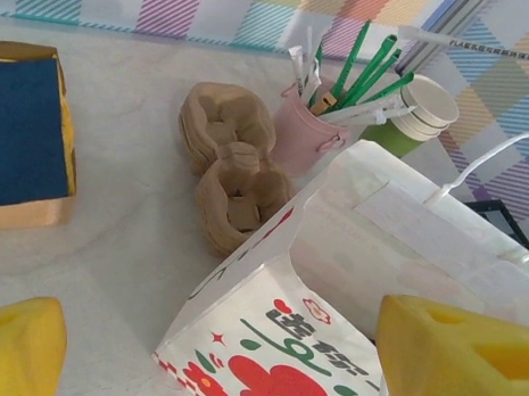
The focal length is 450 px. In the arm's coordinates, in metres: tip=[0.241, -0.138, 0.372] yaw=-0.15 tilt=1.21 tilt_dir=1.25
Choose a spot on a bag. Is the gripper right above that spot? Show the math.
Bag: pixel (314, 344)
Going straight down, the gripper lands: below the picture
Offset right in the picture ≈ 0.119 m
Offset up in the picture ≈ 0.050 m
Picture right, in the arm's axes = (cos(yaw), sin(yaw)) = (cos(-0.15), sin(-0.15)) = (0.989, -0.149)
Picture up, in the arm's axes = (-sin(yaw), cos(yaw)) = (0.149, 0.989)
Move = offset right * picture right + offset up * picture up = 0.119 * (0.989, -0.149) + 0.050 * (0.149, 0.989) = (0.125, 0.032) m
Target = tip + move = (0.241, -0.138) + (0.125, 0.032) = (0.366, -0.106) m
Distance to move = sqrt(0.125^2 + 0.032^2) = 0.129 m
Lined up (within 0.02 m)? 0.129 >= 0.02, so no
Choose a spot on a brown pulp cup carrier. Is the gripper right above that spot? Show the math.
Brown pulp cup carrier: pixel (228, 162)
Going straight down, the gripper lands: below the picture
Offset right in the picture ≈ 0.125 m
Offset up in the picture ≈ 0.284 m
Picture right, in the arm's axes = (cos(yaw), sin(yaw)) = (cos(-0.15), sin(-0.15)) = (0.989, -0.149)
Picture up, in the arm's axes = (-sin(yaw), cos(yaw)) = (0.149, 0.989)
Move = offset right * picture right + offset up * picture up = 0.125 * (0.989, -0.149) + 0.284 * (0.149, 0.989) = (0.166, 0.262) m
Target = tip + move = (0.241, -0.138) + (0.166, 0.262) = (0.407, 0.124) m
Distance to move = sqrt(0.166^2 + 0.262^2) = 0.310 m
Lined up (within 0.02 m)? 0.310 >= 0.02, so no
